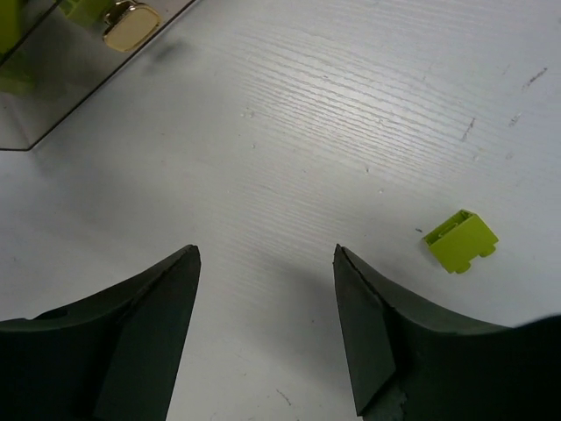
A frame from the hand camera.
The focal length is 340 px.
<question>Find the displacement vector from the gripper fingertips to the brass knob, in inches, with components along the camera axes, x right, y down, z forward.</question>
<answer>-3.4, -5.4, 2.5</answer>
